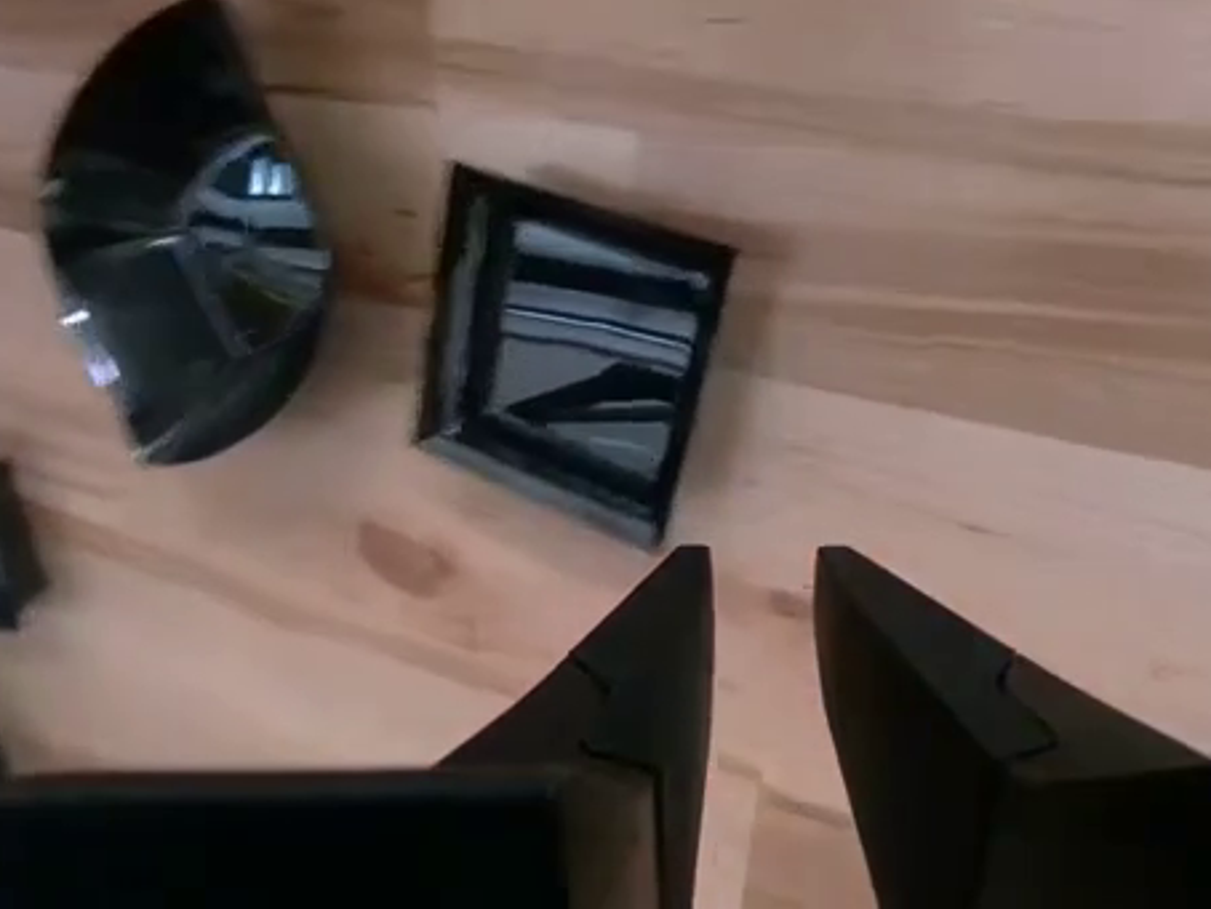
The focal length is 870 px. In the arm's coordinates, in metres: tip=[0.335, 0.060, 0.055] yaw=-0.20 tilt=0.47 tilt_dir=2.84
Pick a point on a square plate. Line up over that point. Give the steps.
Square plate: at (574, 350)
Spot straight below the gripper: (901, 435)
Offset right in the picture: about -0.064 m
Offset up in the picture: about 0.013 m
Picture right, in the arm's axes = (cos(yaw), sin(yaw)) = (cos(-0.20), sin(-0.20)) = (0.980, -0.199)
Picture up, in the arm's axes = (-sin(yaw), cos(yaw)) = (0.199, 0.980)
Move = offset right * picture right + offset up * picture up = -0.064 * (0.980, -0.199) + 0.013 * (0.199, 0.980) = (-0.060, 0.025) m
Goal = tip + move = (0.335, 0.060) + (-0.060, 0.025) = (0.275, 0.085) m
Length of the move = sqrt((-0.060)^2 + 0.025^2) = 0.065 m
Lined up already (within 0.02 m)? 0.065 >= 0.02, so no
